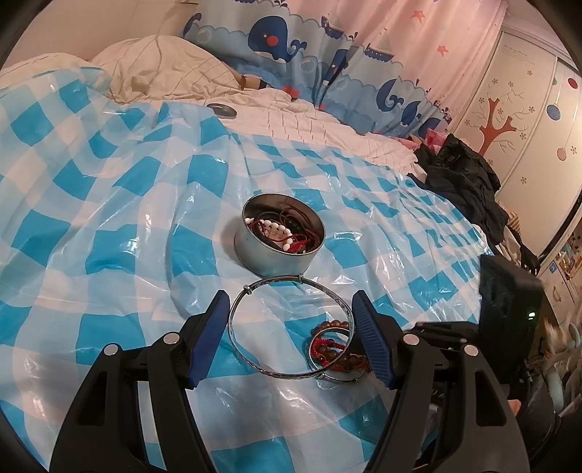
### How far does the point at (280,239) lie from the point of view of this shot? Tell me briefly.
Estimated at 11 inches.

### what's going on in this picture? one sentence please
a black two-fingered gripper is at a thin metal ring over a blue and white checked sheet, with a metal cup of beaded jewellery and a small pile of bracelets nearby.

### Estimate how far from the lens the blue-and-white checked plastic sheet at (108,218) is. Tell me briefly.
Maybe 7 inches.

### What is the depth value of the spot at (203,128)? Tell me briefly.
Estimated at 12 inches.

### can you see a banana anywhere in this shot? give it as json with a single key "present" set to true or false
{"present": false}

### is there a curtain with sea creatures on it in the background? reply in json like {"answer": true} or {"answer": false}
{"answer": true}

